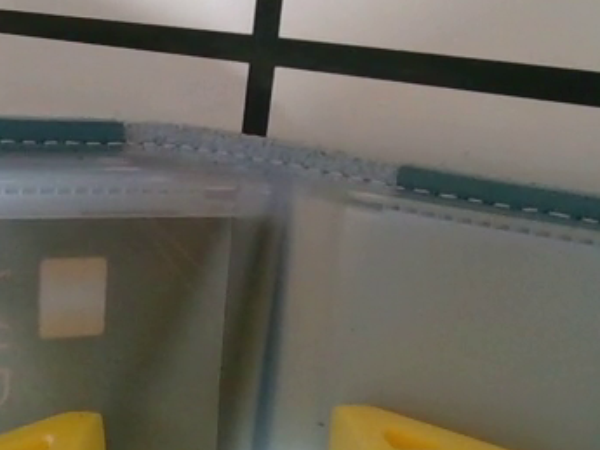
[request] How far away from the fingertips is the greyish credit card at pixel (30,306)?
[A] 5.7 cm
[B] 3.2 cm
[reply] B
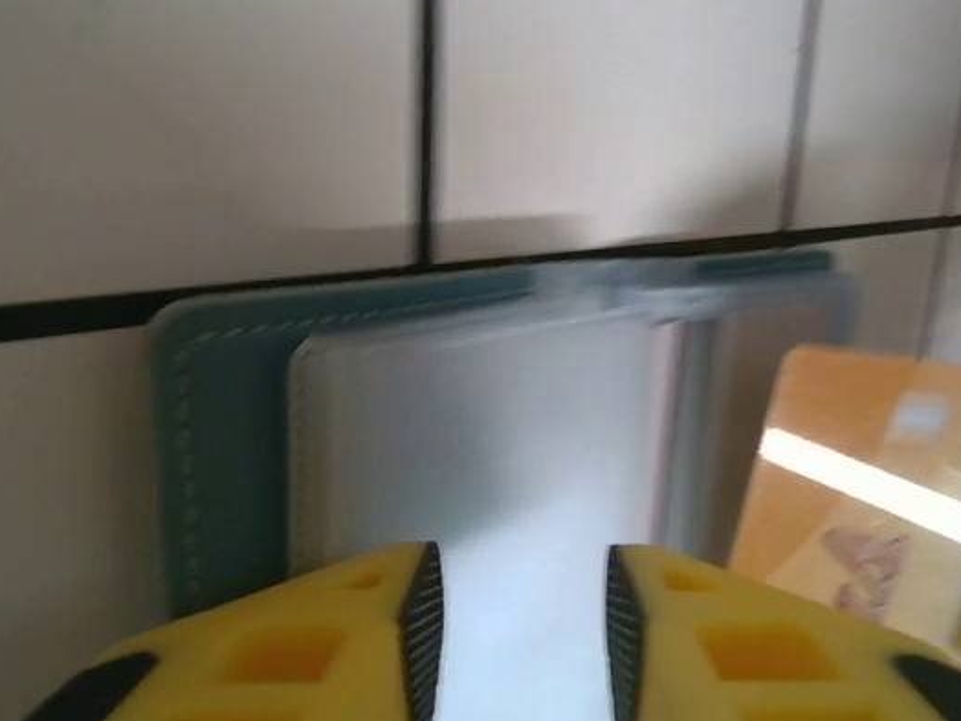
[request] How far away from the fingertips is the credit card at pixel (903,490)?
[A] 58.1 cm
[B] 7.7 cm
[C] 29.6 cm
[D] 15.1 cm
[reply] B
